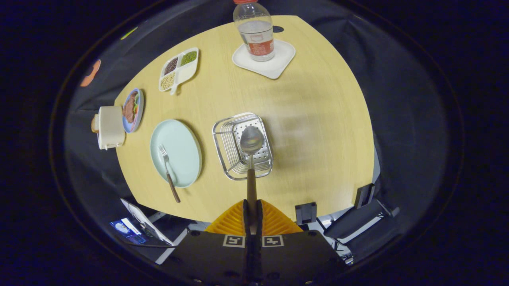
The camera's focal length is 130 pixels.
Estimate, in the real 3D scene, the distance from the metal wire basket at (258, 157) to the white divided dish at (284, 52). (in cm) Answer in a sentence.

Going straight from the metal wire basket at (258, 157) to the white divided dish at (284, 52) covers 28.5 cm.

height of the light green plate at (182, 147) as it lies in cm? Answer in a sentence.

In this pose, the height of the light green plate at (182, 147) is 1.9 cm.

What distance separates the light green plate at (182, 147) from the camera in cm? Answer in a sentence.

The z-distance from the camera to the light green plate at (182, 147) is 28.3 cm.

